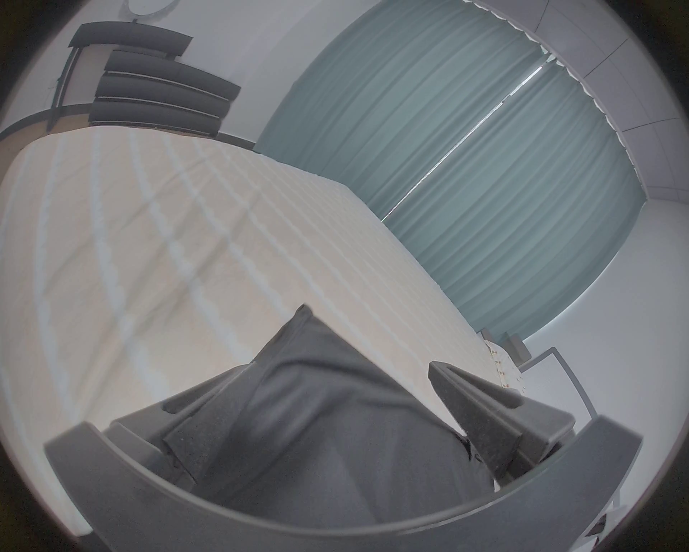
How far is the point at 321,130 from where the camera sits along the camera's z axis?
56.19 inches

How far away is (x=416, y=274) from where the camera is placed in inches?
33.08

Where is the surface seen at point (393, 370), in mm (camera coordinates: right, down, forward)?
(82, 156, 280)

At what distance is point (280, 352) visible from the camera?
178mm

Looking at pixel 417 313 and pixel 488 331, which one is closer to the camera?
pixel 417 313

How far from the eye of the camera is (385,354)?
296 mm

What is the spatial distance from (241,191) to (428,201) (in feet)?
4.44

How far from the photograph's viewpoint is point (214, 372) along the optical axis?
12.7 cm

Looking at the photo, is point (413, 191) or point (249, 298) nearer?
point (249, 298)

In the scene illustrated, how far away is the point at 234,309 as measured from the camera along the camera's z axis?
7.01 inches

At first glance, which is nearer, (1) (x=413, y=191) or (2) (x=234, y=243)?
(2) (x=234, y=243)

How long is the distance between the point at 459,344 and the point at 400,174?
1260mm

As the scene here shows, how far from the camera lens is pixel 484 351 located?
0.92 m

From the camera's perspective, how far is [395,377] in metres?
0.27

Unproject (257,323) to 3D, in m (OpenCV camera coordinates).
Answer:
(-0.093, 0.051, 0.187)

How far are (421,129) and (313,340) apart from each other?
1.65m

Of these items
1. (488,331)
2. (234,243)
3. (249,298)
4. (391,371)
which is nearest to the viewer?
(249,298)

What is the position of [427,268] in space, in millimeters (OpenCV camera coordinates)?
(685, -59, 1435)

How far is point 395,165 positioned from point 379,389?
1529 mm

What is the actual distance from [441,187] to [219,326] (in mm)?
1545

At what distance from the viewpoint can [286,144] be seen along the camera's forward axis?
62.90 inches

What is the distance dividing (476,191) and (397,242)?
0.80 meters

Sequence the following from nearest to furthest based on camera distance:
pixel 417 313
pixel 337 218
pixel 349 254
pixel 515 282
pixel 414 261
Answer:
pixel 349 254
pixel 417 313
pixel 337 218
pixel 414 261
pixel 515 282
